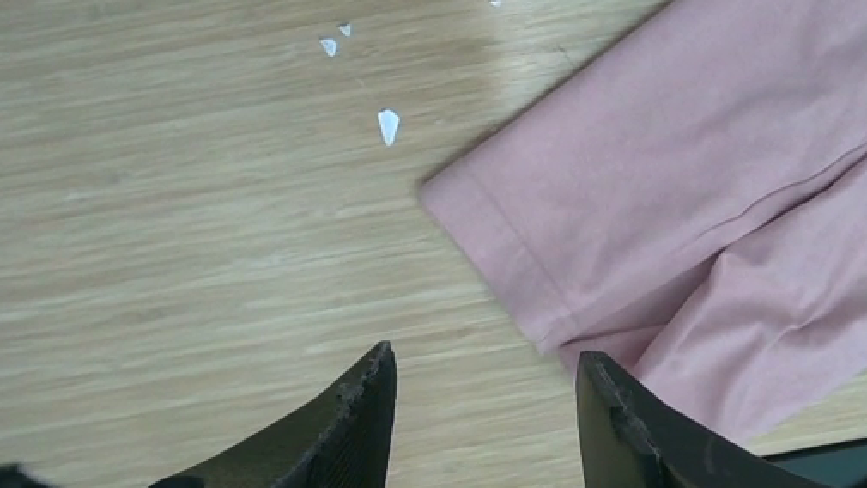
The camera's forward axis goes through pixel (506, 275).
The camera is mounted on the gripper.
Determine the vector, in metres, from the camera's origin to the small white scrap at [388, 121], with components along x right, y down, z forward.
-0.053, -0.070, 0.305
